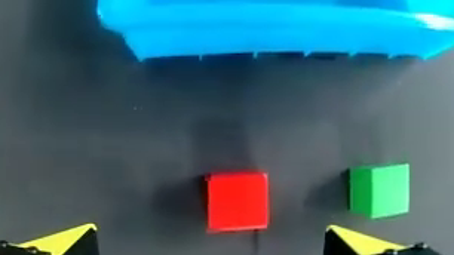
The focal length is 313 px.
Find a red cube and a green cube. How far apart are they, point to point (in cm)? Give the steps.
Red cube: pixel (236, 200), depth ≈ 15.7 cm
Green cube: pixel (377, 187), depth ≈ 15.7 cm
Difference in the image plane ≈ 8.2 cm
Depth difference = 15.7 - 15.7 = 0.0 cm
Total distance = √(difference in the image plane² + depth difference²) = √(8.2² + 0.0²) = 8.2 cm
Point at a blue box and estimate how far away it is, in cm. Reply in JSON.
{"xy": [211, 27], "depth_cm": 13.5}
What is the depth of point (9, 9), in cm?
20.0
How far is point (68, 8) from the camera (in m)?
0.201
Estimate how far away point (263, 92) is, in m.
0.194
